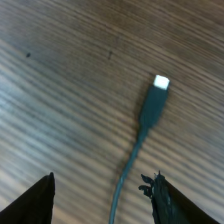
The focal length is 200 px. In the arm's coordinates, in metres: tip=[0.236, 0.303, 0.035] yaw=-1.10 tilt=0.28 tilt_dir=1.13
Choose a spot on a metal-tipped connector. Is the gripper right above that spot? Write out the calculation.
Metal-tipped connector: at (160, 81)
Going straight down, the gripper lands at: (115, 148)
Offset right in the picture ≈ 0.027 m
Offset up in the picture ≈ 0.046 m
Picture right, in the arm's axes = (cos(yaw), sin(yaw)) = (cos(-1.10), sin(-1.10)) = (0.454, -0.891)
Picture up, in the arm's axes = (-sin(yaw), cos(yaw)) = (0.891, 0.454)
Move = offset right × picture right + offset up × picture up = 0.027 × (0.454, -0.891) + 0.046 × (0.891, 0.454) = (0.053, -0.003) m
New position = tip + move = (0.236, 0.303) + (0.053, -0.003) = (0.289, 0.300) m
Length of the move = √(0.053² + (-0.003)²) = 0.053 m
Lined up (within 0.02 m)? 0.053 ≥ 0.02, so no
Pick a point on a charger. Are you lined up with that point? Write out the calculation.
Charger: at (151, 113)
Going straight down, the gripper lands at: (115, 148)
Offset right in the picture ≈ 0.023 m
Offset up in the picture ≈ 0.025 m
Picture right, in the arm's axes = (cos(yaw), sin(yaw)) = (cos(-1.10), sin(-1.10)) = (0.454, -0.891)
Picture up, in the arm's axes = (-sin(yaw), cos(yaw)) = (0.891, 0.454)
Move = offset right × picture right + offset up × picture up = 0.023 × (0.454, -0.891) + 0.025 × (0.891, 0.454) = (0.033, -0.009) m
New position = tip + move = (0.236, 0.303) + (0.033, -0.009) = (0.269, 0.294) m
Length of the move = √(0.033² + (-0.009)²) = 0.034 m
Lined up (within 0.02 m)? 0.034 ≥ 0.02, so no
